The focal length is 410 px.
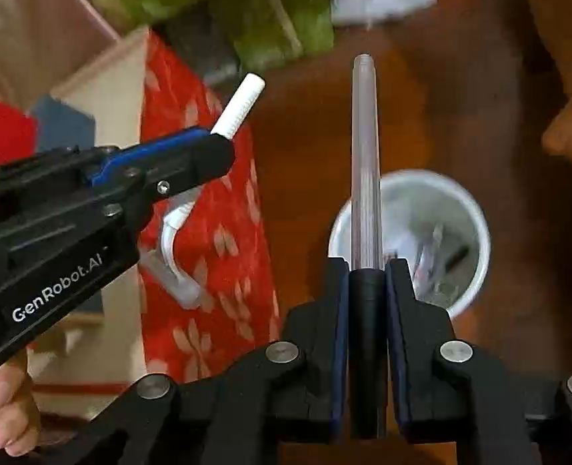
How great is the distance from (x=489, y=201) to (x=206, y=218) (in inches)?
16.94

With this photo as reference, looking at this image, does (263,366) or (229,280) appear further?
(229,280)

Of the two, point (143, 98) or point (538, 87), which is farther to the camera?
point (538, 87)

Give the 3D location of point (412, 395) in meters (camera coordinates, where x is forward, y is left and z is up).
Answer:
(0.070, -0.022, -0.031)

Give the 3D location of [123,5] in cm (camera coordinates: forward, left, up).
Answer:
(53.5, 26.9, 33.5)

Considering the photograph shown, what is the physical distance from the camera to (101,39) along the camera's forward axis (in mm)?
567

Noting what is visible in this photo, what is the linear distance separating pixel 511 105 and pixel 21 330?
28.61 inches

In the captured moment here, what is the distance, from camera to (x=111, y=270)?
0.109 m

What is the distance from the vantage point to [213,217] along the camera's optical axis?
0.585 meters

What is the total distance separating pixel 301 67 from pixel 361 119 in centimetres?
73.0

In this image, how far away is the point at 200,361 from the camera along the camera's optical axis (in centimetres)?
45.5

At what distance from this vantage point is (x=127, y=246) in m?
0.113

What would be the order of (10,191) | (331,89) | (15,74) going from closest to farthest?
(10,191), (15,74), (331,89)

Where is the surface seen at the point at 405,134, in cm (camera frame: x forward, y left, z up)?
(67.9, -20.6, 17.0)

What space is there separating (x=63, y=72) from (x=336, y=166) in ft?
1.710

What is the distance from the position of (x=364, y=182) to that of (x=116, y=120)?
465 mm

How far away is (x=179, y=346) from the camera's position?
43.3 centimetres

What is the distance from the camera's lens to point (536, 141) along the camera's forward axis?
0.573 metres

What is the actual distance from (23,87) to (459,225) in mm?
754

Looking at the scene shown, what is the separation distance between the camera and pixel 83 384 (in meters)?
0.422

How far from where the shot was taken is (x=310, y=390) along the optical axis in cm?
7.5

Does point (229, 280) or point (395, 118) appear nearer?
point (229, 280)

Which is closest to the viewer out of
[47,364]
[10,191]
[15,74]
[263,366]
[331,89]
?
[263,366]
